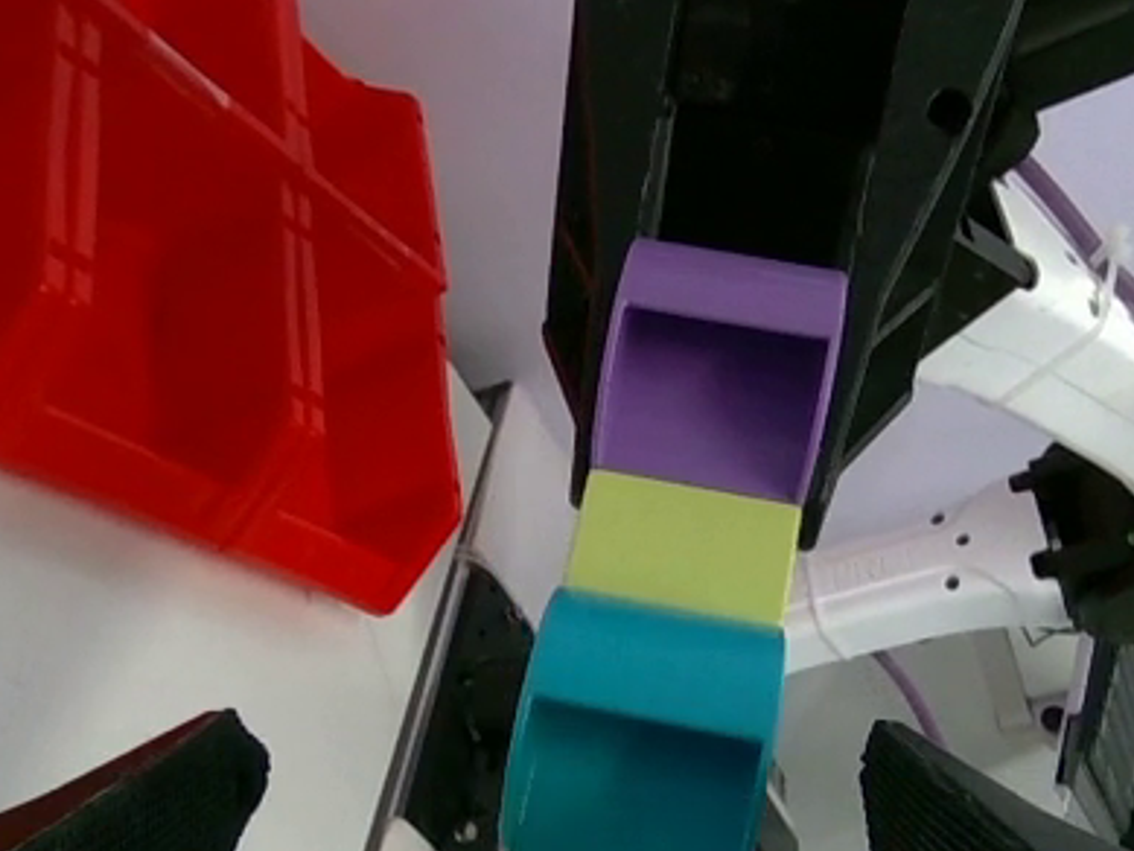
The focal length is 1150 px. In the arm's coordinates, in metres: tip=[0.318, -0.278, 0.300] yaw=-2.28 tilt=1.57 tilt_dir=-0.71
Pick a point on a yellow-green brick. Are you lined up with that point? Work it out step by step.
Yellow-green brick: pixel (660, 546)
Going straight down, the gripper lands at: (548, 734)
Gap right in the picture ≈ 0.001 m
Gap up in the picture ≈ 0.025 m
Picture right, in the arm's axes = (cos(yaw), sin(yaw)) = (cos(-2.28), sin(-2.28)) = (-0.651, -0.759)
Picture up, in the arm's axes = (-sin(yaw), cos(yaw)) = (0.759, -0.651)
Move = gap right × picture right + gap up × picture up = 0.001 × (-0.651, -0.759) + 0.025 × (0.759, -0.651) = (0.018, -0.017) m
Target = tip + move = (0.318, -0.278) + (0.018, -0.017) = (0.336, -0.295) m
Distance to move = √(0.018² + (-0.017)²) = 0.025 m
Lined up (within 0.02 m)? 0.025 ≥ 0.02, so no
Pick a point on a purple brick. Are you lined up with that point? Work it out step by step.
Purple brick: pixel (724, 342)
Going straight down, the gripper lands at: (548, 734)
Gap right in the picture ≈ -0.009 m, after correcting for the viewing angle (in raw pixels, the point is right of the landing spot)
Gap up in the picture ≈ 0.050 m
Picture right, in the arm's axes = (cos(yaw), sin(yaw)) = (cos(-2.28), sin(-2.28)) = (-0.651, -0.759)
Picture up, in the arm's axes = (-sin(yaw), cos(yaw)) = (0.759, -0.651)
Move = gap right × picture right + gap up × picture up = -0.009 × (-0.651, -0.759) + 0.050 × (0.759, -0.651) = (0.044, -0.026) m
Target = tip + move = (0.318, -0.278) + (0.044, -0.026) = (0.362, -0.304) m
Distance to move = √(0.044² + (-0.026)²) = 0.051 m
Lined up (within 0.02 m)? 0.051 ≥ 0.02, so no
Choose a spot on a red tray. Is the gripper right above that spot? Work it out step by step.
Red tray: pixel (24, 182)
Going straight down, the gripper lands at: (548, 734)
Gap right in the picture ≈ -0.024 m
Gap up in the picture ≈ 0.275 m
Picture right, in the arm's axes = (cos(yaw), sin(yaw)) = (cos(-2.28), sin(-2.28)) = (-0.651, -0.759)
Picture up, in the arm's axes = (-sin(yaw), cos(yaw)) = (0.759, -0.651)
Move = gap right × picture right + gap up × picture up = -0.024 × (-0.651, -0.759) + 0.275 × (0.759, -0.651) = (0.224, -0.161) m
Target = tip + move = (0.318, -0.278) + (0.224, -0.161) = (0.542, -0.439) m
Distance to move = √(0.224² + (-0.161)²) = 0.276 m
Lined up (within 0.02 m)? 0.276 ≥ 0.02, so no
